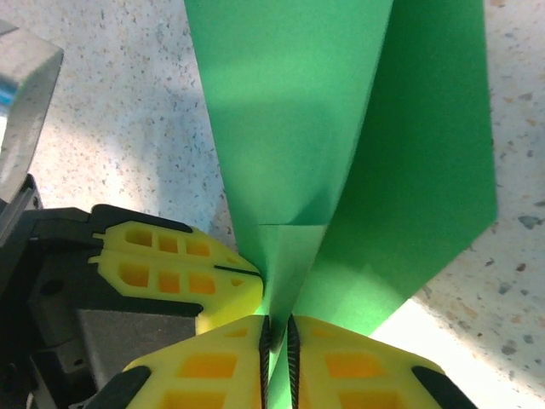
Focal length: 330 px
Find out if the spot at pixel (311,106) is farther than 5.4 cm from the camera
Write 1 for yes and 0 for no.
1
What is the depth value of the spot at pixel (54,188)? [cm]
30.8 cm.
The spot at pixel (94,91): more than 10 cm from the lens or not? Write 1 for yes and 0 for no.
1
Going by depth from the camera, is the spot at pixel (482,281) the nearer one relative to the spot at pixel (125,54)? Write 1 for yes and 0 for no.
1
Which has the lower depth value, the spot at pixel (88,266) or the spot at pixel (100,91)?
The spot at pixel (88,266).
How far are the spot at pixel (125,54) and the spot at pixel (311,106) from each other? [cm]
13.3 cm.
